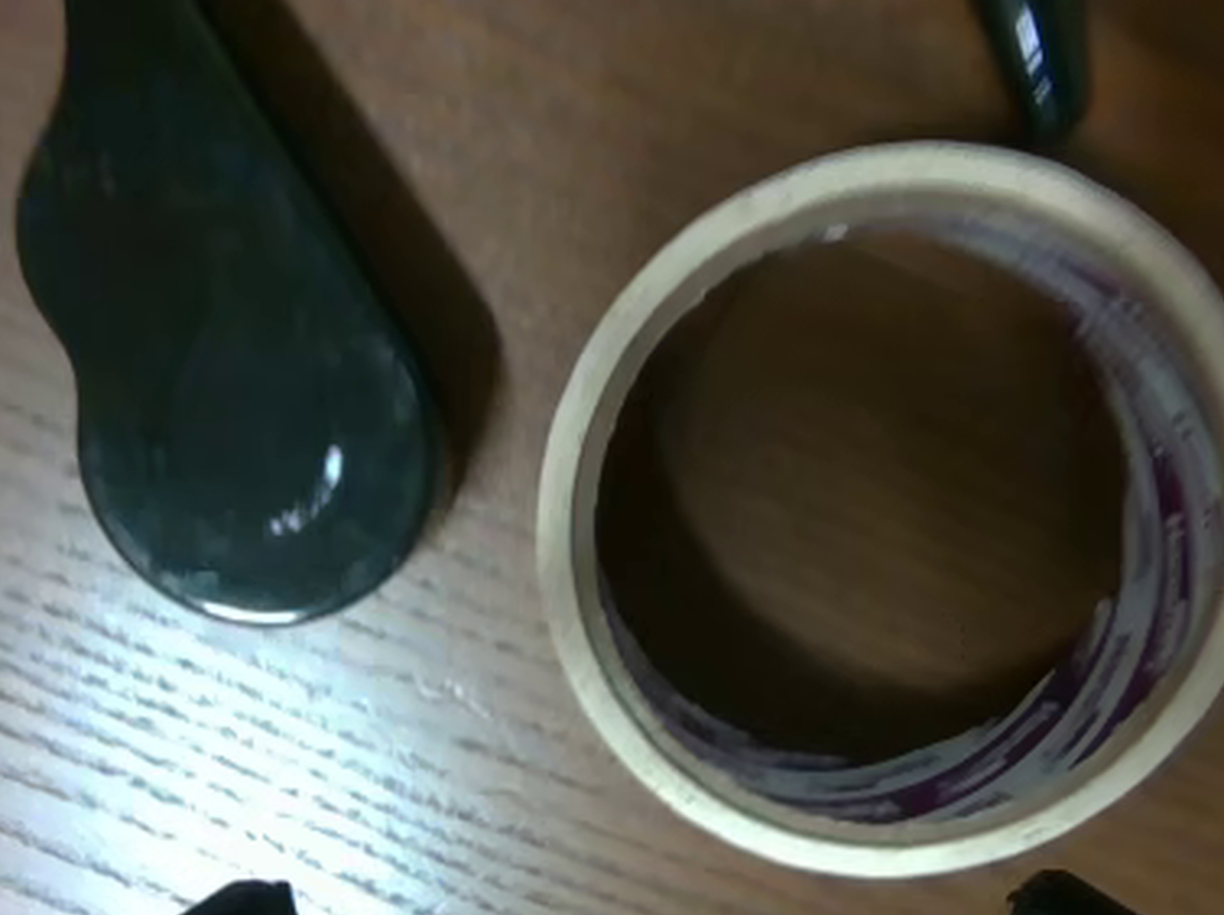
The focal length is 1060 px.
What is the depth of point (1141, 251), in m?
0.121
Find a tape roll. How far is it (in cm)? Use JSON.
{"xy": [930, 812], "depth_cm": 14.0}
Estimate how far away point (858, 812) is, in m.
0.140
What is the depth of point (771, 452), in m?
0.149
